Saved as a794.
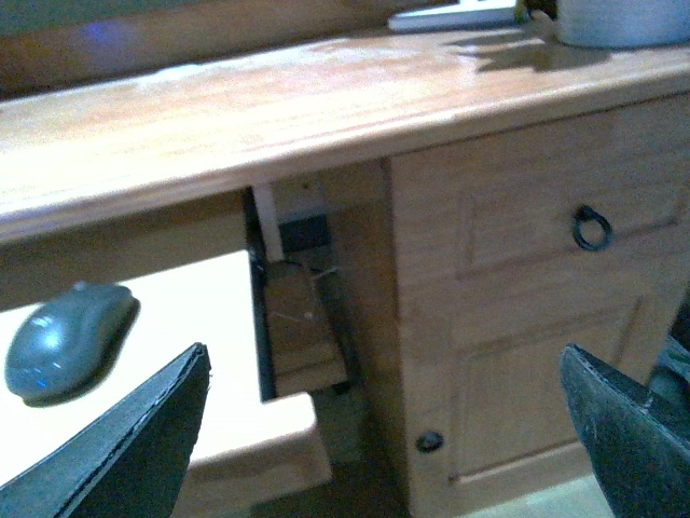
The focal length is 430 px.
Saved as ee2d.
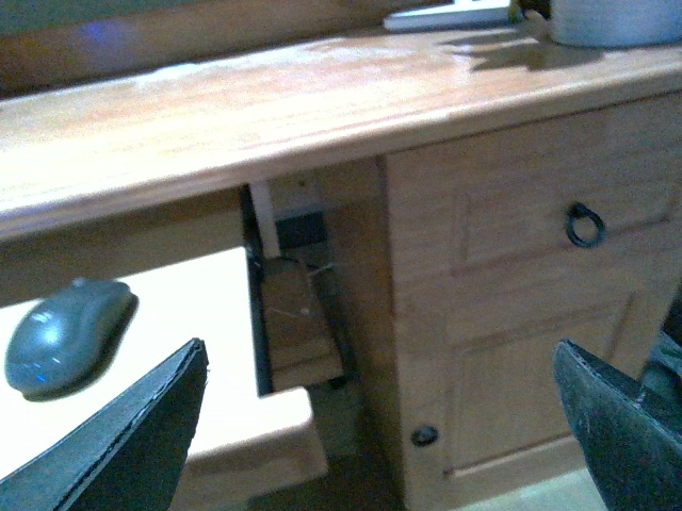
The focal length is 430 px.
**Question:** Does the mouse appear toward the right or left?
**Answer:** left

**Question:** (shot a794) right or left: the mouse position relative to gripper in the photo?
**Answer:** left

